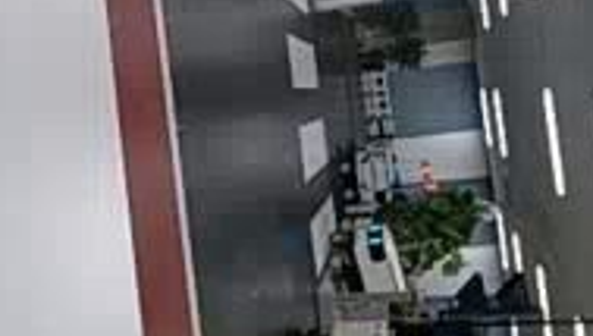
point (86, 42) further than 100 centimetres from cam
no
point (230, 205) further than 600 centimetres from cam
no
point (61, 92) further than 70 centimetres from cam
no
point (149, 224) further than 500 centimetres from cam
no
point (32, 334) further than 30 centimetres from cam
yes
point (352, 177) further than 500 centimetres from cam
yes
